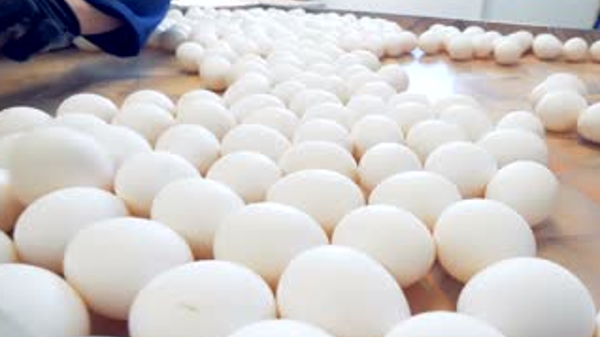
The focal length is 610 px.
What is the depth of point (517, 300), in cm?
23.9
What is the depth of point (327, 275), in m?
0.239
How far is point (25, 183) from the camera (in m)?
0.293
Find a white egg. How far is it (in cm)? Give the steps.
Position in the image: (199, 309)
Opposite edges: (131, 336), (266, 285)
Span in pixels = sqrt((266 - 131)^2 + (336 - 285)^2) = 144 px
Actual span ≈ 5.5 cm
Depth = focal length * actual span / span in pixels = 610 * 5.5 / 144 = 23.3 cm
